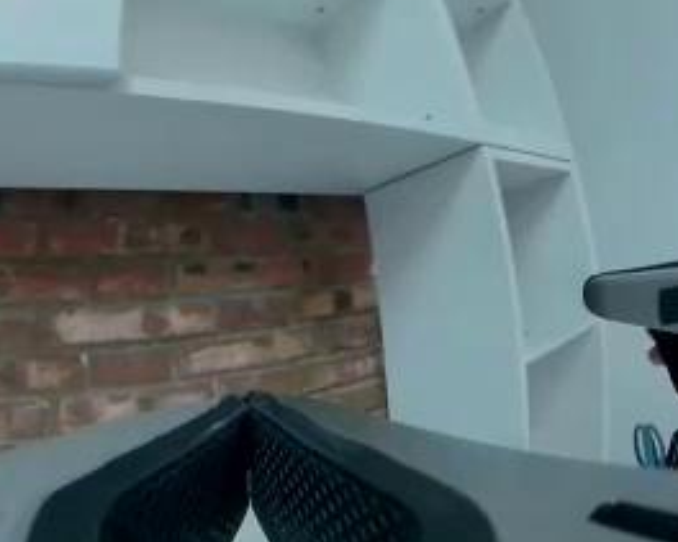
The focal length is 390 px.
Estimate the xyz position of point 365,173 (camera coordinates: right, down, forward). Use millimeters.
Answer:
(38, -127, 509)

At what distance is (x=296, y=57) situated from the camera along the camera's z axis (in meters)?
0.59

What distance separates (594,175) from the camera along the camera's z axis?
0.89m

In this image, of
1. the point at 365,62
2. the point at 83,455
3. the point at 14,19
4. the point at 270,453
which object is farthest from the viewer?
the point at 365,62

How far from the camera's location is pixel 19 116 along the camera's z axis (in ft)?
0.66

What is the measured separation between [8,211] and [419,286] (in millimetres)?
560

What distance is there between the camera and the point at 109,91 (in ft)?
0.67

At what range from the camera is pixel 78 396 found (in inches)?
16.53

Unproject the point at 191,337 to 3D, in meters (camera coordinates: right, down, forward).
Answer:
(-0.200, 0.098, 0.517)

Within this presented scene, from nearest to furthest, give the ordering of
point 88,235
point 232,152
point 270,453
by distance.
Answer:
1. point 270,453
2. point 232,152
3. point 88,235

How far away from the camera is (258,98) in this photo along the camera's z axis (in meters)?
0.27

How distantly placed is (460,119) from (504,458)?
43.6 cm

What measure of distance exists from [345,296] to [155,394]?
34.3cm

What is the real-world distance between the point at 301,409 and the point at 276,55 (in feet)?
1.99

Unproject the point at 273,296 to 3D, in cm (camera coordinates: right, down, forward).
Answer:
(-9.9, 4.1, 59.8)

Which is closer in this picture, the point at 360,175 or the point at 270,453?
the point at 270,453

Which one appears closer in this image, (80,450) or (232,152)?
(80,450)

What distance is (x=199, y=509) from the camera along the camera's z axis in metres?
0.09

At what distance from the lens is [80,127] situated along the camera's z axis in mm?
241

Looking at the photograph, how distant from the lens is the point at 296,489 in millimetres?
91

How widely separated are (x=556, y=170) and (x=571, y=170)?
0.04 meters

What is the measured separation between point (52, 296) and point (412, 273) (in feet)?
1.59
